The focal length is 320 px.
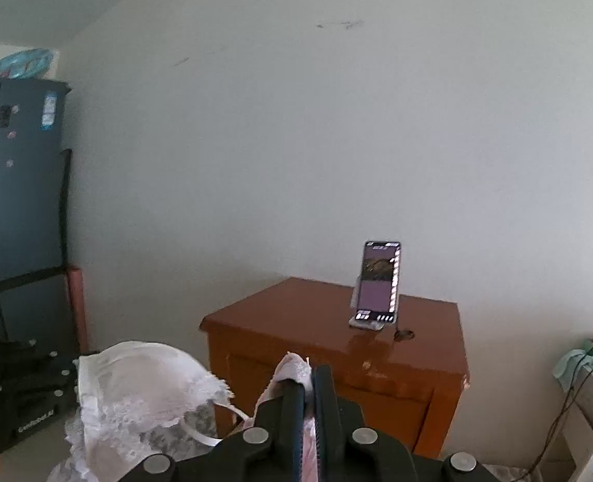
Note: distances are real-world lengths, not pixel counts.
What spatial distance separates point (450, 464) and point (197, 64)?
3.942ft

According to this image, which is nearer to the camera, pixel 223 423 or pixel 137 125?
pixel 223 423

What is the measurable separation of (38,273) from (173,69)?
113.6 centimetres

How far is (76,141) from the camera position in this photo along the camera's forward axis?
1.28 m

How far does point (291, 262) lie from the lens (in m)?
0.90

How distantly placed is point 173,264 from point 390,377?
0.87 meters

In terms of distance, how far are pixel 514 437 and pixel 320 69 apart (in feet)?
4.03

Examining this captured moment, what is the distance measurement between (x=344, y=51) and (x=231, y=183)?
51.9 cm

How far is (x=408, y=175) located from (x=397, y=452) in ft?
2.54

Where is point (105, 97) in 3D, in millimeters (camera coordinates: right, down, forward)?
(-866, -696, 1169)

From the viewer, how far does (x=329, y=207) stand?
2.765 ft

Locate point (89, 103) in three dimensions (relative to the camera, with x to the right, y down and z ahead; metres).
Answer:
(-1.010, -0.719, 1.224)

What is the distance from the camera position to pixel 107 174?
3.889 feet

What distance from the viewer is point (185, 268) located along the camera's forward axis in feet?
3.45

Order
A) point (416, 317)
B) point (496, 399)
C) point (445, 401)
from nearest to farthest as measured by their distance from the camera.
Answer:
point (445, 401), point (416, 317), point (496, 399)

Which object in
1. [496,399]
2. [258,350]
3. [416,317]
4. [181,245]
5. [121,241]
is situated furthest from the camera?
[121,241]

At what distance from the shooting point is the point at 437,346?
47.0 centimetres

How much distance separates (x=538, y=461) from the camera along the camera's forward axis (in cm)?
56.8

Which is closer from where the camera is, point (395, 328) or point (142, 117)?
point (395, 328)

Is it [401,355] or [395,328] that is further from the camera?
[395,328]

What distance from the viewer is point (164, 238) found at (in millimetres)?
1077

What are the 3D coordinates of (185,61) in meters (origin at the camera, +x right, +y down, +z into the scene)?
(-0.400, -0.669, 0.984)

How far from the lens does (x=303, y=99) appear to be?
33.17 inches
